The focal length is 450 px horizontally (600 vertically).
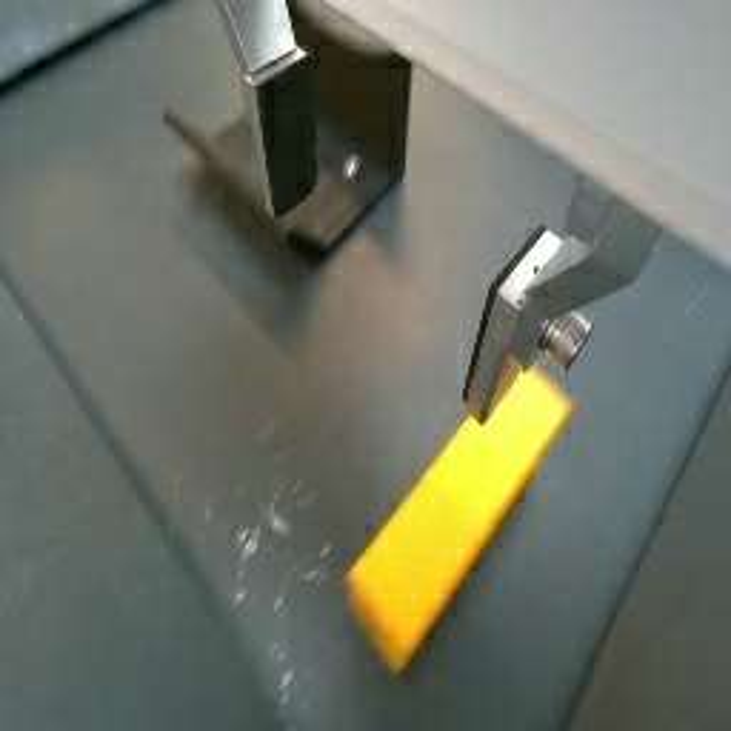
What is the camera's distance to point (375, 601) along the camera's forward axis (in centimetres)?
15.3

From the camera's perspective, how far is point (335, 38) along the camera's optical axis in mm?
284

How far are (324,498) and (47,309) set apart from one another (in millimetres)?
194

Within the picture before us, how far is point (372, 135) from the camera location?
304 millimetres

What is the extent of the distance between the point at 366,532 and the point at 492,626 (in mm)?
63

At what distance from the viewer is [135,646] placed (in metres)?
0.162

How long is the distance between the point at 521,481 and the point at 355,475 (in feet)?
0.270

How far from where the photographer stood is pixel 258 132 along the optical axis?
14.8 cm

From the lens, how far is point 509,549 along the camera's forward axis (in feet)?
0.676

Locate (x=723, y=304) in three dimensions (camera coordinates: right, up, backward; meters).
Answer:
(0.217, 0.027, -0.262)

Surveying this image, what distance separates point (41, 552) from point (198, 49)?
0.335 meters

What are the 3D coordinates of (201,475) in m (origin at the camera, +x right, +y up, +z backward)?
(-0.078, -0.042, -0.223)

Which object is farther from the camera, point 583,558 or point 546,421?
point 583,558

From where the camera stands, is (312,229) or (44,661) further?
(312,229)

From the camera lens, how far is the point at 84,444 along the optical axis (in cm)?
21.2

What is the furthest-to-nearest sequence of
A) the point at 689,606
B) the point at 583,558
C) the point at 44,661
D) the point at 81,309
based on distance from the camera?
the point at 81,309 → the point at 583,558 → the point at 689,606 → the point at 44,661

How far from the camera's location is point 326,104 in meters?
0.322

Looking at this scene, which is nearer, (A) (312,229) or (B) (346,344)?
(B) (346,344)

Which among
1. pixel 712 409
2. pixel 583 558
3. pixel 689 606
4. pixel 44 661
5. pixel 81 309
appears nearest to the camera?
pixel 44 661

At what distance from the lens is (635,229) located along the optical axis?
3.15 inches

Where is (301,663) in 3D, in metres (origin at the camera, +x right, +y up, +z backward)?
(-0.024, -0.095, -0.188)

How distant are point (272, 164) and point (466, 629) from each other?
0.163 metres

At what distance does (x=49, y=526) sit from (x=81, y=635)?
40 mm
